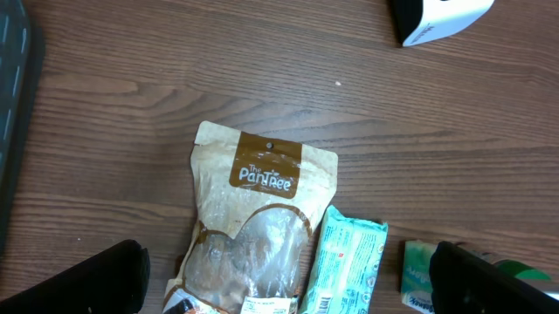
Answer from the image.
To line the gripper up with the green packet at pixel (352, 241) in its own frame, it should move 3.0 inches to the right and 5.6 inches down.
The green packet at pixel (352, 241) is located 9.0 inches from the end effector's fingertips.
